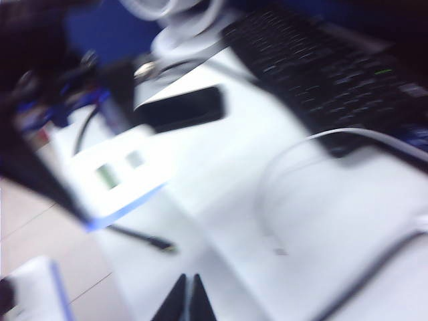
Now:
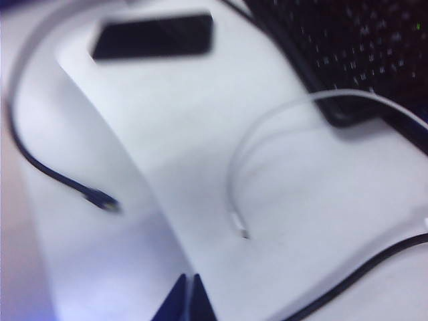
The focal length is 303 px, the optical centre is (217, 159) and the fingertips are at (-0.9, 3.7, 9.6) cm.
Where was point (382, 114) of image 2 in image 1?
[369, 141]
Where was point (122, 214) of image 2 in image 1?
[180, 254]
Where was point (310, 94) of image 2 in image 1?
[311, 135]
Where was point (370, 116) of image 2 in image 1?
[363, 144]
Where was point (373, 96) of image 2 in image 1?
[358, 131]
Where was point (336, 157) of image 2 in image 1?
[342, 181]
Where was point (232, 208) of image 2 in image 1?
[267, 233]
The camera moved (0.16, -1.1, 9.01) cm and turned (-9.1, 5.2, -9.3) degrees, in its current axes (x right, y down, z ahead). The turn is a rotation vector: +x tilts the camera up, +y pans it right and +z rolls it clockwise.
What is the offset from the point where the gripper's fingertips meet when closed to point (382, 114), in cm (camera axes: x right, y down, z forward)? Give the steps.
Match in image 1: (369, 141)
Lens distortion: small
Corrected for the turn = (369, 141) rotated by (9.1, -5.2, 9.3) degrees = (343, 116)
Parallax in x = 343 - 382 = -39 px
Pixels from centre = 343 - 217 = 126 px
Depth = (focal length × move right - pixels from centre × move ahead) / parallax = (303 × 0.16 - 126 × 9.01) / (-39) = (48.48 - 1135.26) / (-39) = -1086.78 / (-39) = 27.9 cm
Right of the camera ≈ 15.0 cm
Down from the camera ≈ -4.1 cm
Offset = (right, down, depth) - fingertips = (15.0, -4.1, 27.9) - (-0.9, 3.7, 9.6) = (15.9, -7.8, 18.3) cm
Between the fingers? no
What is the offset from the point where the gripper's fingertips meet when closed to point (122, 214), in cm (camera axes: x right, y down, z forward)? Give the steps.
Match in image 1: (180, 254)
Lens distortion: small
Corrected for the turn = (180, 254) rotated by (9.1, -5.2, 9.3) degrees = (143, 195)
Parallax in x = 143 - 122 = 21 px
Pixels from centre = 143 - 217 = -74 px
Depth = (focal length × move right - pixels from centre × move ahead) / parallax = (303 × 0.16 - (-74) × 9.01) / 21 = (48.48 - (-666.74)) / 21 = 715.22 / 21 = 34.1 cm
Right of the camera = (x - centre x) × depth / focal length = (122 - 217) × 34.1 / 303 = -10.7 cm
Down from the camera = (y - centre y) × depth / focal length = (214 - 159) × 34.1 / 303 = 6.2 cm
Offset = (right, down, depth) - fingertips = (-10.7, 6.2, 34.1) - (-0.9, 3.7, 9.6) = (-9.8, 2.5, 24.5) cm
Between the fingers? no
